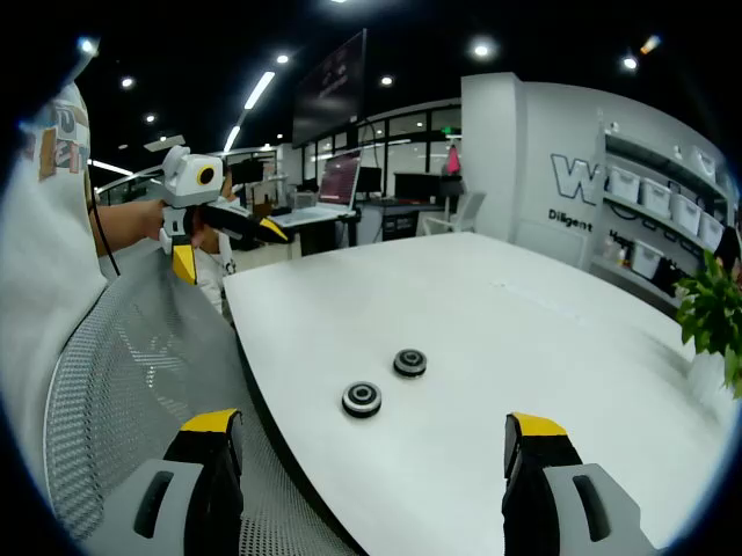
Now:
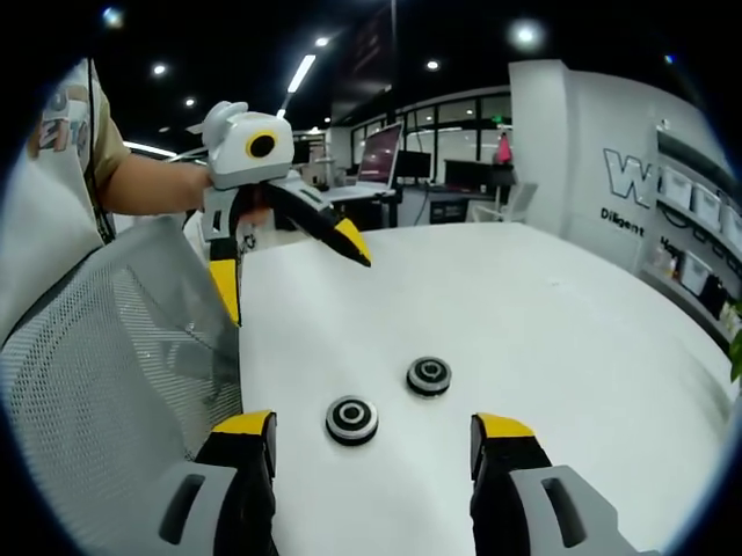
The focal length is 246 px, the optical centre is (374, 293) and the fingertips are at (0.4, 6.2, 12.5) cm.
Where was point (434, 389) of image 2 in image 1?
[415, 371]
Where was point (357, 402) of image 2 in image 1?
[365, 385]
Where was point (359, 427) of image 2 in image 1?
[368, 403]
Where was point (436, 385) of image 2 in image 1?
[416, 368]
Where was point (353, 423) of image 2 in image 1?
[364, 400]
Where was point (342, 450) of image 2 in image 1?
[356, 421]
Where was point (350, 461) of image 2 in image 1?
[364, 430]
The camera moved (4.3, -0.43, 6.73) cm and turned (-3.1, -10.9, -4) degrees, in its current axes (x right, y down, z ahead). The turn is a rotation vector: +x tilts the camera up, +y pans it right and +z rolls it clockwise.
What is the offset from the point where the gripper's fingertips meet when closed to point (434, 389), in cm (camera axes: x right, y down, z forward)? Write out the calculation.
In image 1: (415, 371)
Lens distortion: too large to triangulate
Depth ≈ 20.3 cm
Right of the camera ≈ 5.4 cm
Down from the camera ≈ 8.7 cm
From the fingertips = (right, down, depth) − fingertips = (5.4, 8.7, 20.3) − (0.4, 6.2, 12.5) = (5.0, 2.5, 7.8) cm
Between the fingers? no
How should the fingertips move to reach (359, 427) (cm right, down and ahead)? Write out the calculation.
In image 1: (368, 403)
Lens distortion: large, but it mostly cancels out here
With the camera's turn undone = (368, 403) rotated by (3.1, 10.9, 4) degrees = (408, 389)
Shift in x = 408 − 359 = 49 px
Pixels from centre = 408 − 374 = 34 px
Depth = (focal length × move right − pixels from centre × move ahead) ÷ shift = (246 × 4.3 − 34 × 6.73) ÷ 49 = (1057.8 − 228.82) ÷ 49 = 828.98 ÷ 49 = 16.9 cm
Right of the camera ≈ -1.2 cm
Down from the camera ≈ 10.4 cm
From the fingertips = (right, down, depth) − fingertips = (-1.2, 10.4, 16.9) − (0.4, 6.2, 12.5) = (-1.6, 4.2, 4.4) cm
Between the fingers? no
